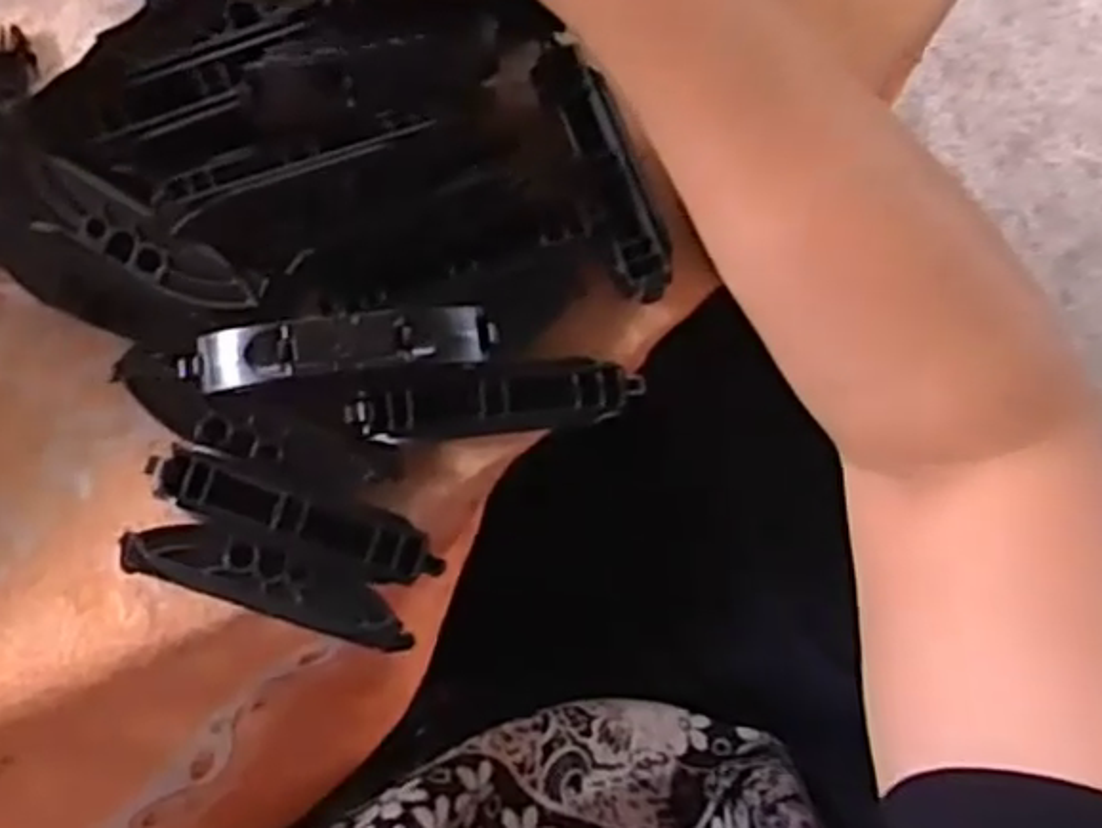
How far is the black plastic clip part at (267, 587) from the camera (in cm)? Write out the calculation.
Edges: (120, 541), (412, 634)
Real span ≈ 8.4 cm
Span in pixels = √((412 - 120)² + (634 - 541)²) = 306 px
Focal length ≈ 1080 px
Distance from the camera = focal length × real span / span in pixels = 1080 × 8.4 / 306 = 29.6 cm
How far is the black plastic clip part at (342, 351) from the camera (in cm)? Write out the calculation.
Edges: (189, 365), (494, 329)
Real span ≈ 8.2 cm
Span in pixels = √((494 - 189)² + (365 - 329)²) = 307 px
Distance from the camera = focal length × real span / span in pixels = 1080 × 8.2 / 307 = 28.8 cm
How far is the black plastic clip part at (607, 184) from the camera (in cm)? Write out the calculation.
Edges: (552, 37), (659, 299)
Real span ≈ 8.4 cm
Span in pixels = √((659 - 552)² + (299 - 37)²) = 283 px
Distance from the camera = focal length × real span / span in pixels = 1080 × 8.4 / 283 = 32.1 cm
